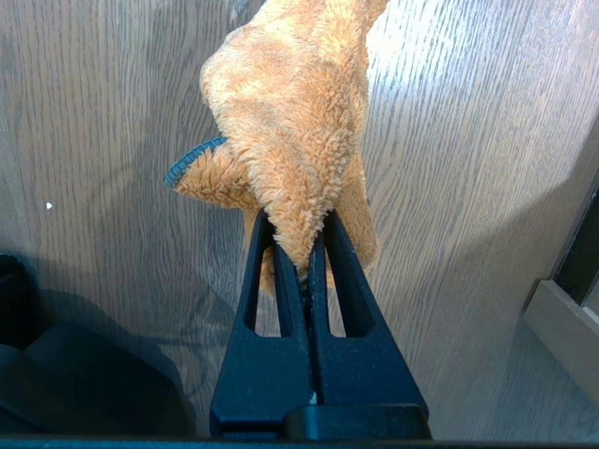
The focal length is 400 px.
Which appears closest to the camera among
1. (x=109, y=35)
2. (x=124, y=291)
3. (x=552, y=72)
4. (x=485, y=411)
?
(x=109, y=35)

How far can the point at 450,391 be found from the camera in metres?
0.583

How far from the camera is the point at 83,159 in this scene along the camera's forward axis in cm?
42.0

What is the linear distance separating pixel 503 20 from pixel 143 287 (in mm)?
485

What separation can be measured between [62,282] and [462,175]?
49.8 centimetres

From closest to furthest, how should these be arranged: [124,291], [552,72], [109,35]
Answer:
[109,35] → [552,72] → [124,291]

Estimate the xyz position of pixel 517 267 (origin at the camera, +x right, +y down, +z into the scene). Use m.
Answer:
(0.260, 0.052, 0.505)

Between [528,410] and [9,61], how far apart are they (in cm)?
79.7

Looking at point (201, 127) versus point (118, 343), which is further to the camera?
point (118, 343)

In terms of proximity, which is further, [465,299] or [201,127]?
[465,299]

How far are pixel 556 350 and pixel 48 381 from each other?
0.518 meters

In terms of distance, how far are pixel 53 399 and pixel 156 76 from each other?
31.5cm

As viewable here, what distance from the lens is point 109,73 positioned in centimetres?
38.6

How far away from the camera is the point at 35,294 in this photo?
0.489 metres

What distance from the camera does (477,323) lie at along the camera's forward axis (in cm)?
53.6

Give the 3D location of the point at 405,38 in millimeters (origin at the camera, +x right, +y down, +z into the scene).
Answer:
(100, -179, 392)

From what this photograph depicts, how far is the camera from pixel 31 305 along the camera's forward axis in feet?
1.590

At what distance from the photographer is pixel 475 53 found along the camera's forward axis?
0.402 meters

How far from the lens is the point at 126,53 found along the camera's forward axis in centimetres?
38.0

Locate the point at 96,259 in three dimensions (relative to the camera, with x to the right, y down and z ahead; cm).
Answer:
(-25.3, 4.3, 47.1)

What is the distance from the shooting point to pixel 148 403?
45.1 cm

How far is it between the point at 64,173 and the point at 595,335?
58.0 centimetres
